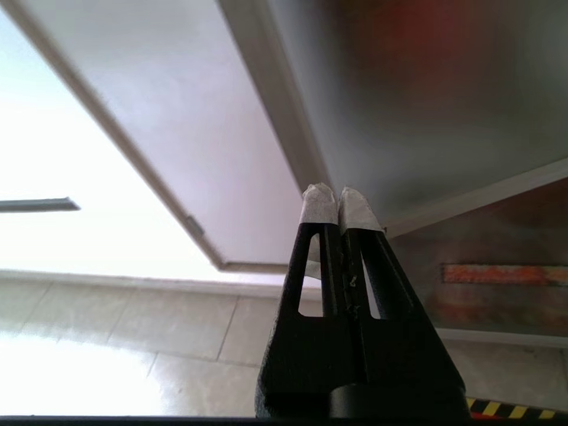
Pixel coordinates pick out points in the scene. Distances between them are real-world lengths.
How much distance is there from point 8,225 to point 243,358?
1254 mm

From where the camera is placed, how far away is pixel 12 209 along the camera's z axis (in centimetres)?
173.4

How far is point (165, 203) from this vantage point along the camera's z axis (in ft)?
4.330

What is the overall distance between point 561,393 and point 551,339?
0.237 meters

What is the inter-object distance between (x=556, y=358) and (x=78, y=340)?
196.0cm

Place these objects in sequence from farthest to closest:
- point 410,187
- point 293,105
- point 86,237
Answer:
point 86,237, point 410,187, point 293,105

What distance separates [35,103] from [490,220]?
3.901ft

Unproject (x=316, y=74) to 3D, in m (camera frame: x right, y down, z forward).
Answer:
(0.027, -0.115, 0.318)

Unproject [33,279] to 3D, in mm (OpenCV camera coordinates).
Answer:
(-1447, 385, 2283)

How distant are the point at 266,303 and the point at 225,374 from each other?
31.7cm

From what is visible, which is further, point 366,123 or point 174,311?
point 174,311

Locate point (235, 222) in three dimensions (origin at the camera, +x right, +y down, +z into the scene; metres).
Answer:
(-0.166, 0.034, 1.349)

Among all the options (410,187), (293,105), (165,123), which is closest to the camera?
(293,105)

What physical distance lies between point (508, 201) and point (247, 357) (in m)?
1.152

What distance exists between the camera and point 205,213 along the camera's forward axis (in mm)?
1357

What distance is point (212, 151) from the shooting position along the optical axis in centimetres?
109.7

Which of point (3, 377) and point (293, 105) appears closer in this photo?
point (293, 105)

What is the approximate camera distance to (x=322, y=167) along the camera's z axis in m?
0.384

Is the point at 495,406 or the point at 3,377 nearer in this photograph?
the point at 495,406

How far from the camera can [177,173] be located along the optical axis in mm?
1212

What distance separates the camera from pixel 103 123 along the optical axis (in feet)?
3.586

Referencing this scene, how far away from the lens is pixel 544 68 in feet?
1.123

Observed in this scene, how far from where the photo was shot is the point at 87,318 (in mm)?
1935
